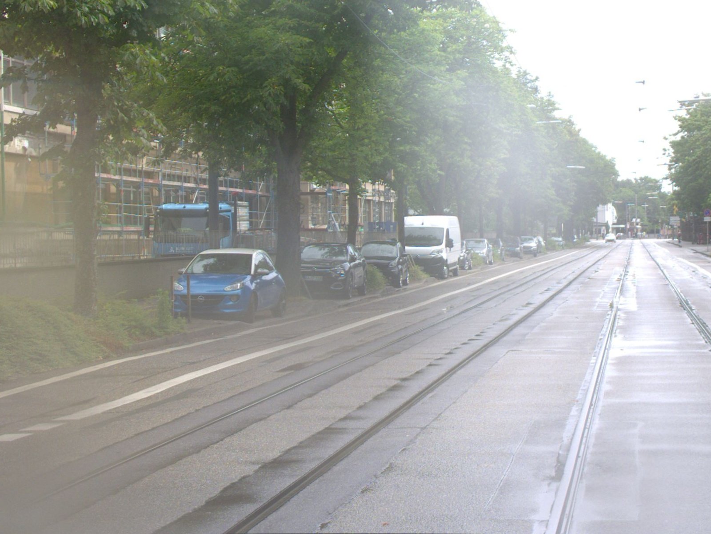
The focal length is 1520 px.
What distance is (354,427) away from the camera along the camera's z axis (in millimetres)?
12387

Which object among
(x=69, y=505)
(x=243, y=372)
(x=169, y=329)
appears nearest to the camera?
(x=69, y=505)

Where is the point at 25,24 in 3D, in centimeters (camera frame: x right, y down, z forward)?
(-463, -338, 2134)

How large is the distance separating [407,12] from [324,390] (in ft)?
70.3

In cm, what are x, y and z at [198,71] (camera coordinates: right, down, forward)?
(-335, -416, 3257)

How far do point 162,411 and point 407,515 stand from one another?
602 cm

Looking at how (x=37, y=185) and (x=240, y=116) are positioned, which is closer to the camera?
(x=240, y=116)

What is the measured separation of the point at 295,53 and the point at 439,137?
23.8 m

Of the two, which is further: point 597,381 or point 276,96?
point 276,96

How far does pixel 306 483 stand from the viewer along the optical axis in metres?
9.45

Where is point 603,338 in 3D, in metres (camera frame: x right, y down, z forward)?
(3.66, 1.04, 22.45)

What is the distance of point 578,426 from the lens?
12.1 metres

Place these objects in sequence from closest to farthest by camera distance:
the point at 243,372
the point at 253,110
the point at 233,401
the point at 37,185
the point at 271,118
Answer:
the point at 233,401 → the point at 243,372 → the point at 253,110 → the point at 271,118 → the point at 37,185

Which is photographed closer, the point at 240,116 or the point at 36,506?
the point at 36,506

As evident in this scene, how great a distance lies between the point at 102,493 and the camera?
9.20 metres

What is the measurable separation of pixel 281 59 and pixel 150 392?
674 inches

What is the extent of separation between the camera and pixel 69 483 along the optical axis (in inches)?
380

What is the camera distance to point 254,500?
29.2ft

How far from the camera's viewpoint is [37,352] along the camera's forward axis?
19229mm

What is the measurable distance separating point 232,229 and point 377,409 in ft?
119

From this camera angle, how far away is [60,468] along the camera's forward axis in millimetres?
10521

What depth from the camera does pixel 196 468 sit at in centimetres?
1037

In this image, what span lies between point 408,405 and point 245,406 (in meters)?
1.54
